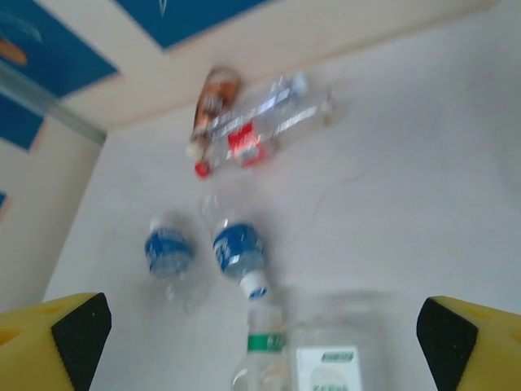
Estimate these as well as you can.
how wide would u say the white cap located at 254,283 is
[A] 1.8 cm
[B] 3.0 cm
Answer: B
Next: the white cap located at 254,283 or the white label, which is closer to the camera?
[A] the white cap
[B] the white label
Answer: B
